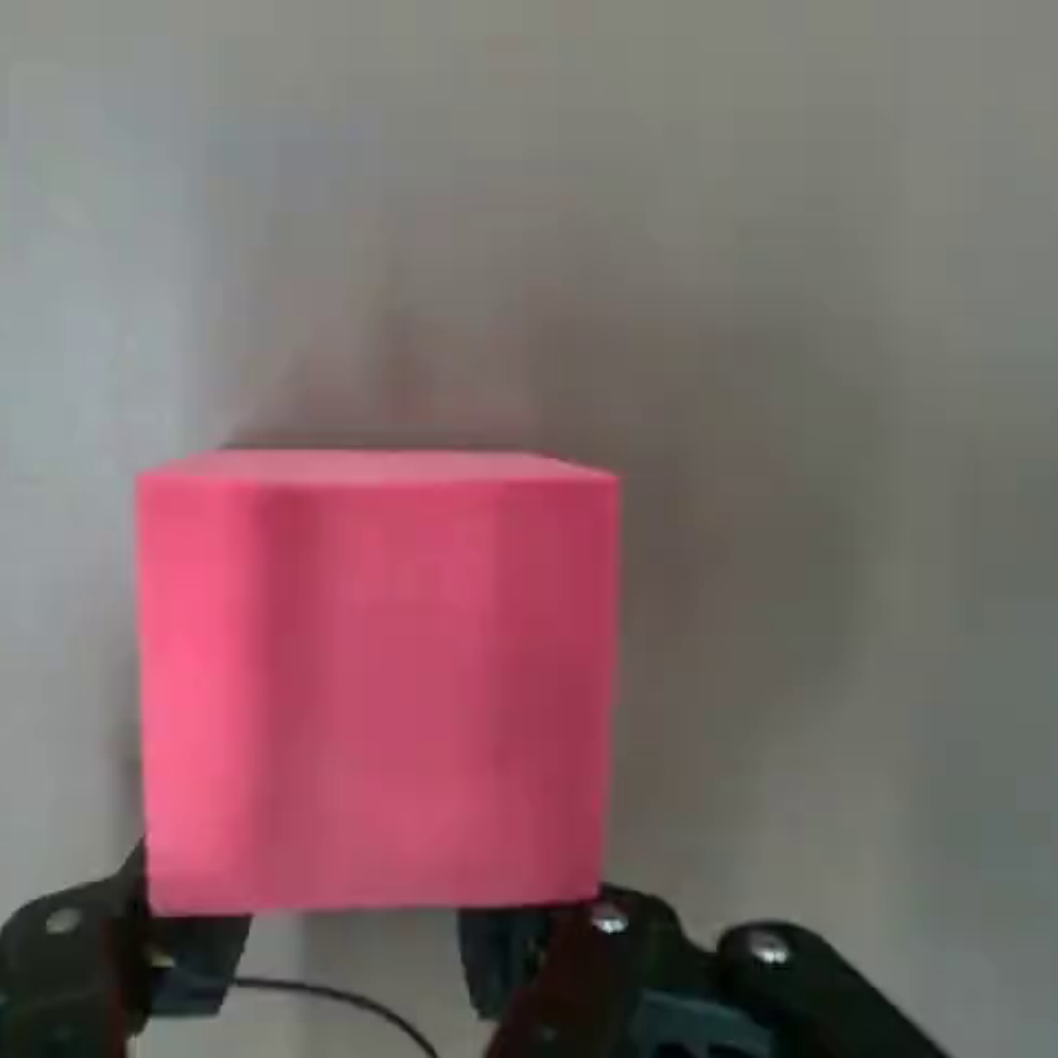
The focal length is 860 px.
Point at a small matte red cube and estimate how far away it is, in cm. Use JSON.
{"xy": [380, 629], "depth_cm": 10.1}
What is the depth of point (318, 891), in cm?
10.4
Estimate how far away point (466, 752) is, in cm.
10.4
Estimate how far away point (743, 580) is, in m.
0.174
